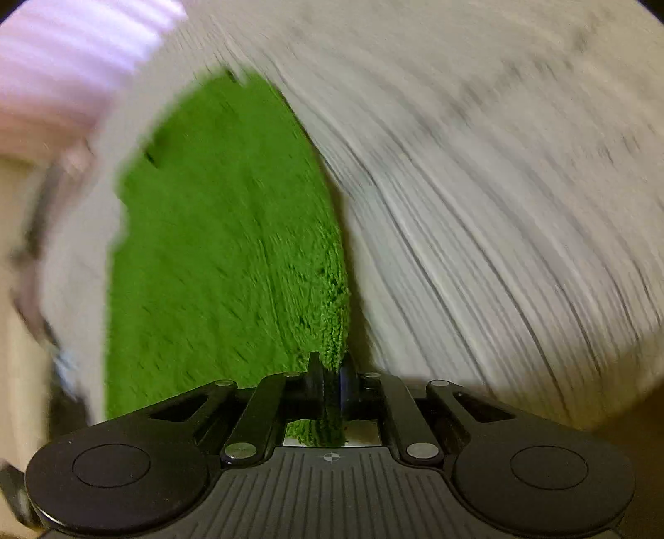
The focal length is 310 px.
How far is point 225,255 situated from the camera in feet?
0.77

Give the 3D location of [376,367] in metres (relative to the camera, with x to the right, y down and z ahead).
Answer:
(0.026, 0.048, 0.177)

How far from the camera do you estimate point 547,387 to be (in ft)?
0.41

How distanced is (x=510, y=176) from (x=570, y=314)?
89 millimetres

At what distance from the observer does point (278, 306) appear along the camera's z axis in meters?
0.20

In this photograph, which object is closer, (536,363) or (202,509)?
(202,509)

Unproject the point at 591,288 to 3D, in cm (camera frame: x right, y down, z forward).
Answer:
(13.3, 0.1, 11.8)

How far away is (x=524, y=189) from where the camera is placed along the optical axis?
150 mm

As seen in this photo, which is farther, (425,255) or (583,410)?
(425,255)

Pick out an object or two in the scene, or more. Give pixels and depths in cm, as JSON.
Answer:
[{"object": "striped sheet", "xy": [498, 186], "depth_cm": 15.9}]

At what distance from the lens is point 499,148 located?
163mm

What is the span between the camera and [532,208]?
14.5 cm

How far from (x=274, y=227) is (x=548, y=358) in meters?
0.19

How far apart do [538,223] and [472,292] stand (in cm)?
5.6

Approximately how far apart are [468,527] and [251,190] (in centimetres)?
24.4

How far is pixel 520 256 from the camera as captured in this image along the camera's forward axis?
0.14 metres

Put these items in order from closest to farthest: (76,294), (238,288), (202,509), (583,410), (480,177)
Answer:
(202,509), (583,410), (480,177), (238,288), (76,294)

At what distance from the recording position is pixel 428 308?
0.17 m
